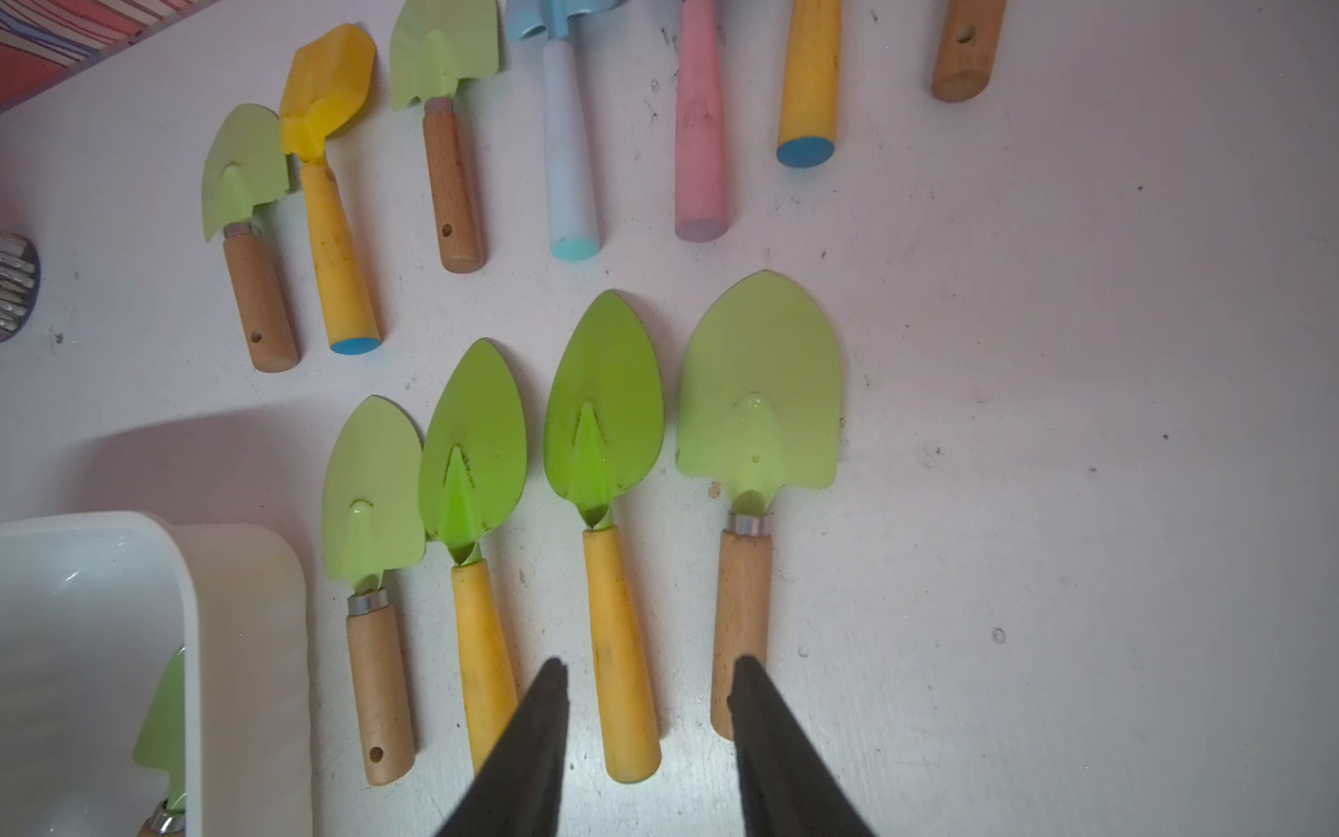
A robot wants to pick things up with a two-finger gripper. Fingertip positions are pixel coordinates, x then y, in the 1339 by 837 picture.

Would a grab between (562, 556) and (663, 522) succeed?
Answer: Yes

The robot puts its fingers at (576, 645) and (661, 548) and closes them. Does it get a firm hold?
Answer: Yes

